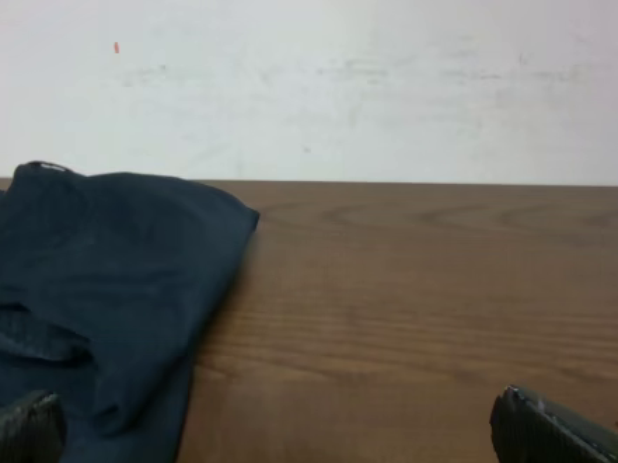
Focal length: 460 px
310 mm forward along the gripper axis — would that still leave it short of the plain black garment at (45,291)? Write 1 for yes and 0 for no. 0
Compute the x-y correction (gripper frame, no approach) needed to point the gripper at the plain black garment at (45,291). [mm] To center the plain black garment at (45,291) on the tool axis, the gripper moves 135 mm left and 64 mm down.
